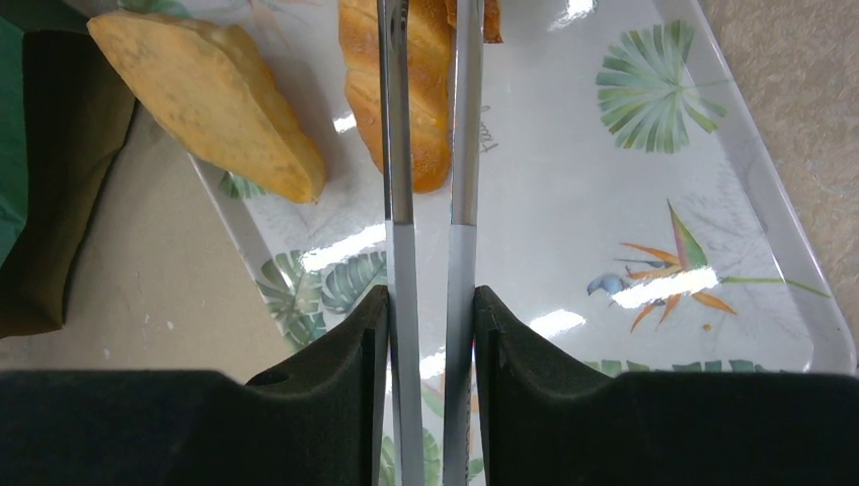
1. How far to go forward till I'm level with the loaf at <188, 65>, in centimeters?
14.7 centimeters more.
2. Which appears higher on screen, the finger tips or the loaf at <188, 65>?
The loaf at <188, 65> is higher in the image.
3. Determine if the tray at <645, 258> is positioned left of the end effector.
No.
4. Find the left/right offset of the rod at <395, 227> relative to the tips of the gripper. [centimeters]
Best guess: 1.1 centimeters left.
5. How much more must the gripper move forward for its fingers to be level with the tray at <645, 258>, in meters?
Approximately 0.075 meters.
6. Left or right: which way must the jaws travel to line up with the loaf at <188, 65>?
Confirmed: left.
